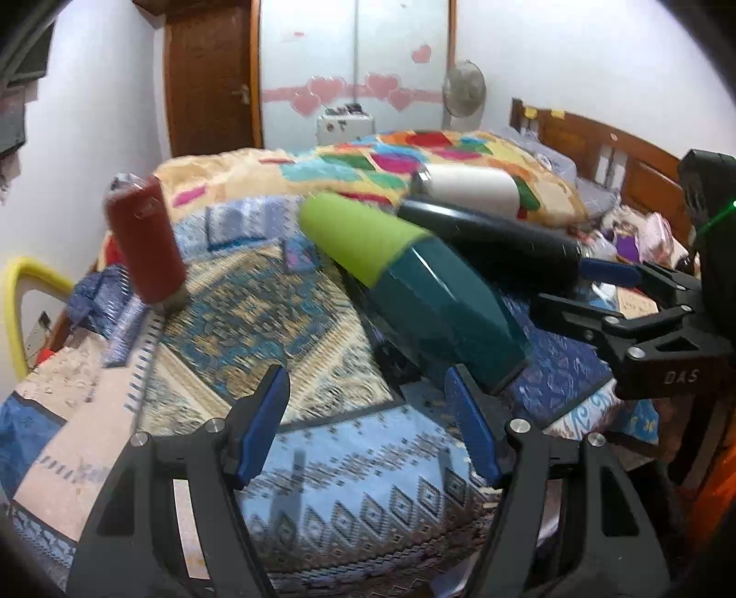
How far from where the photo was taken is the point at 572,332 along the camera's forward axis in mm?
111

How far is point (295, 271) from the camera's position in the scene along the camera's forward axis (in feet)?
0.91

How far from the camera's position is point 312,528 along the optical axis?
9.8cm

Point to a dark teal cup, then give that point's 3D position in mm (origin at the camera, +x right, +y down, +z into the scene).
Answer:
[442, 308], at (36, 6, 138)

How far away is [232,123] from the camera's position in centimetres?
197.4

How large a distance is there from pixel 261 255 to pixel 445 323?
0.24 m

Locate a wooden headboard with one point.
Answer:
(612, 152)

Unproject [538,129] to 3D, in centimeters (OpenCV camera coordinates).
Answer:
(95.5, -94.7, 117.8)

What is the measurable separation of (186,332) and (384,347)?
16.8 centimetres

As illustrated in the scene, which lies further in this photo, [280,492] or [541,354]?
[541,354]

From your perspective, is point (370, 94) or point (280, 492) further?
point (370, 94)

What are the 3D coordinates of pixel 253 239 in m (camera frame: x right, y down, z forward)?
(-0.204, -0.101, 0.464)

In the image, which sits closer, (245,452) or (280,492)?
(245,452)

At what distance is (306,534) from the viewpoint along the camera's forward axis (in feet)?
0.31

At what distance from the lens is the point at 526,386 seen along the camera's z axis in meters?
0.16

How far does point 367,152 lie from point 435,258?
2.465 ft

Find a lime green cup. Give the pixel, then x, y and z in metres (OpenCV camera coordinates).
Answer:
(359, 239), at (-0.008, -0.045, 0.220)

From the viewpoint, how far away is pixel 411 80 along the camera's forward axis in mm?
1704

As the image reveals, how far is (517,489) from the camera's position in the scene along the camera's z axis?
0.154ft

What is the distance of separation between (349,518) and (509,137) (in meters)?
1.51
